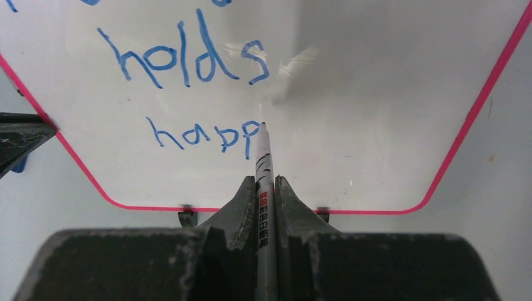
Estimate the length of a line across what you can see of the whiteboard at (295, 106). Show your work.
Real span: about 35.0 cm
Edges: (34, 106), (480, 106)
Span in the image = 480 - 34 = 446 px
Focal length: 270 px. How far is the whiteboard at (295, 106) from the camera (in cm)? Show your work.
Distance = focal length * real span / span in the image = 270 * 35.0 / 446 = 21.2 cm
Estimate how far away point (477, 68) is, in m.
0.176
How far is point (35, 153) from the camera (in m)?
0.355
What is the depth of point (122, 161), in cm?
26.2
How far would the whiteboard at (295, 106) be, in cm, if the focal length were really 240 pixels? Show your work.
Distance = focal length * real span / span in the image = 240 * 35.0 / 446 = 18.8 cm
